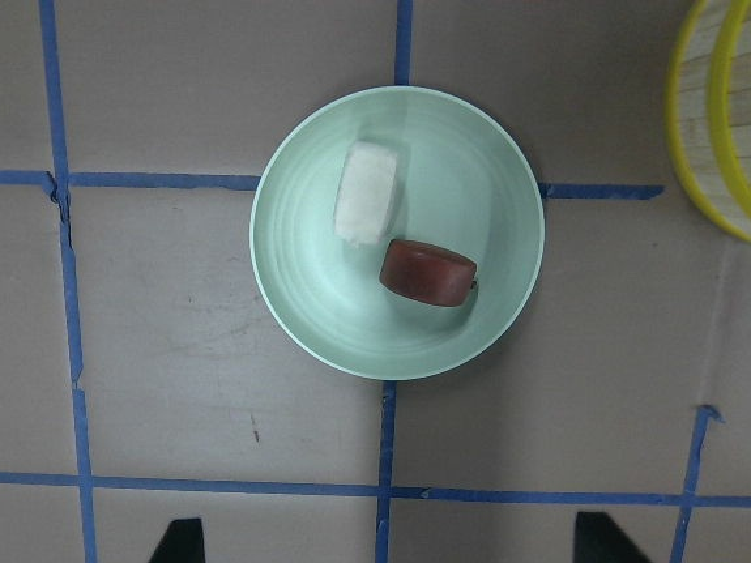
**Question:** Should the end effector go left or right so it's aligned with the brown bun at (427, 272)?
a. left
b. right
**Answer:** b. right

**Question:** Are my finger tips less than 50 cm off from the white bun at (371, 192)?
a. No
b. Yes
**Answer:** b. Yes

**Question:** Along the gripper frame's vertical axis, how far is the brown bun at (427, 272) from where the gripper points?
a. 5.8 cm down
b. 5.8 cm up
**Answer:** b. 5.8 cm up

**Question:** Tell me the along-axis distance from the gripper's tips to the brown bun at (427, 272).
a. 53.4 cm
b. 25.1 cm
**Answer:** b. 25.1 cm

